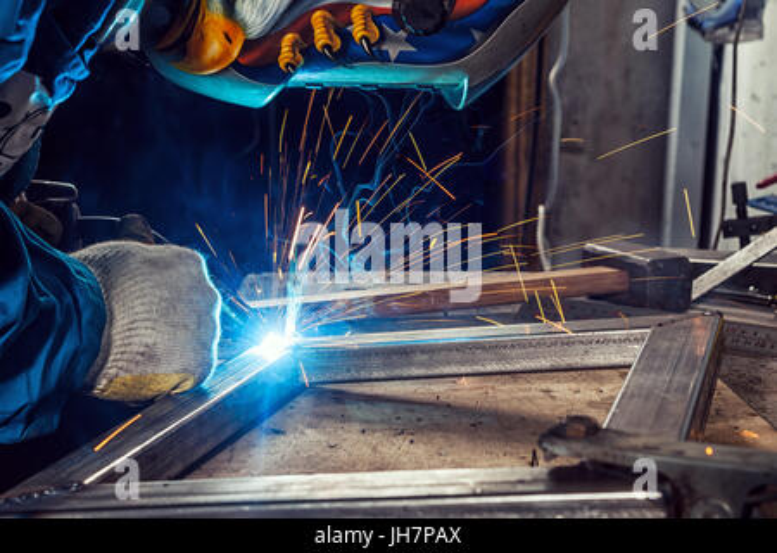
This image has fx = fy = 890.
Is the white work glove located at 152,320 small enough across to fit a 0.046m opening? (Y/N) N
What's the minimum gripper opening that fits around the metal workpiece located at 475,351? around 0.036m
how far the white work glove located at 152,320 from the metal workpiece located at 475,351 around 0.261m
